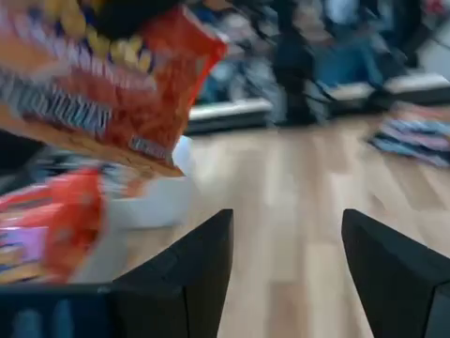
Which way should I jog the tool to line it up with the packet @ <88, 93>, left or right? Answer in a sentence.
The side of the gripper that the packet @ <88, 93> is on is the left.
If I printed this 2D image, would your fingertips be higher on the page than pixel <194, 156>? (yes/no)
No.
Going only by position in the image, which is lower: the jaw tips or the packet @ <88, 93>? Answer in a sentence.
In the image, the jaw tips appear lower than the packet @ <88, 93>.
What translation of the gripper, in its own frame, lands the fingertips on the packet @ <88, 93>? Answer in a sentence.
Measured from the fingertips in the end effector's frame, the packet @ <88, 93> lies 3.7 in left, 1.6 in up and 2.0 in forward.
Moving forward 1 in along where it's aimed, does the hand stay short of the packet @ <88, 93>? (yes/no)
Yes.
